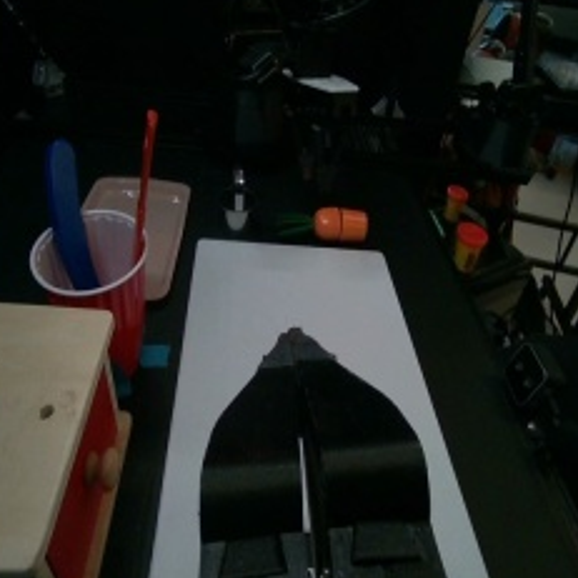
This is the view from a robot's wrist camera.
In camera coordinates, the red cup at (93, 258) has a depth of 39 centimeters.
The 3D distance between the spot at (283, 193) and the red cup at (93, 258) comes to 34 centimeters.
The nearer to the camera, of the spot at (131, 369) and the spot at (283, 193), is the spot at (131, 369).
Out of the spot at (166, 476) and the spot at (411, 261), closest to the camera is the spot at (166, 476).
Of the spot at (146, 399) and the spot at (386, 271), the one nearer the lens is the spot at (146, 399).
